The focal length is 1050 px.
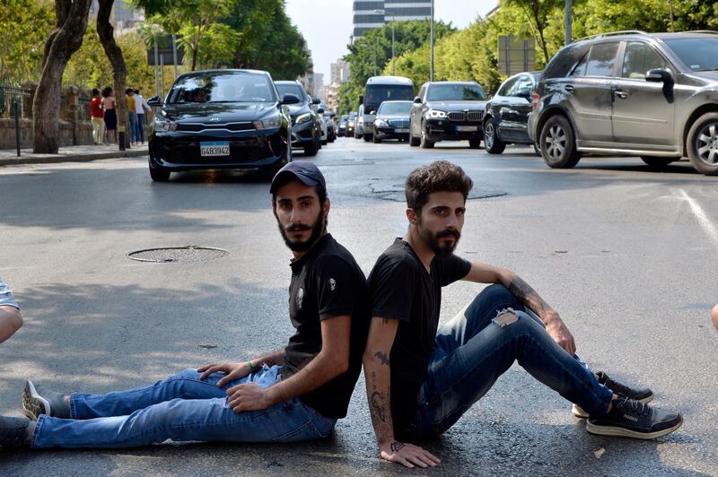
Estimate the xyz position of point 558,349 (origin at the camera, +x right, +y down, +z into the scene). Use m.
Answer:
(0.71, 0.40, 3.76)

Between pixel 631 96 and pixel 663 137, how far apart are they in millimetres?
815

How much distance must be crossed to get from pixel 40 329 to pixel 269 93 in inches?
423

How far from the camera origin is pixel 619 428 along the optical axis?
12.7 ft

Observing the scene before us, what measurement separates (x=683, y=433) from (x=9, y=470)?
7.91ft

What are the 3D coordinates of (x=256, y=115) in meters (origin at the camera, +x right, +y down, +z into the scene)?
(-1.45, -1.75, 14.90)

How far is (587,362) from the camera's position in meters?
4.90

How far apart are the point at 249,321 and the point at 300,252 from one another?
227 centimetres

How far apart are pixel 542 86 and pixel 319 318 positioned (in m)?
13.4

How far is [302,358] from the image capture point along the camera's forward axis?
12.2 ft

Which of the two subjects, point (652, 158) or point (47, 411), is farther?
point (652, 158)

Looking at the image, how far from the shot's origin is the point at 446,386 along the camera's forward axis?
3.72 metres

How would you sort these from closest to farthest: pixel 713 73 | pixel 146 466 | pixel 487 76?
pixel 146 466, pixel 713 73, pixel 487 76

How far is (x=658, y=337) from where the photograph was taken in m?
5.39

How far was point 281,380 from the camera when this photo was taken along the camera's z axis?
148 inches

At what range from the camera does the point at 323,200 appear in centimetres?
368

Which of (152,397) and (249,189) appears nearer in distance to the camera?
(152,397)

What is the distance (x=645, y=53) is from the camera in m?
14.7

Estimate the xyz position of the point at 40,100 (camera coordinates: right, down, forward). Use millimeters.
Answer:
(-7191, -3114, 23812)

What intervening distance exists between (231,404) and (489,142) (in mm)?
19313

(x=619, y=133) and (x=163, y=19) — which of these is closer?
(x=619, y=133)

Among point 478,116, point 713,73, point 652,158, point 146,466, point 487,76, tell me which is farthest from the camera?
point 487,76

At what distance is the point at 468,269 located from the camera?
4066mm
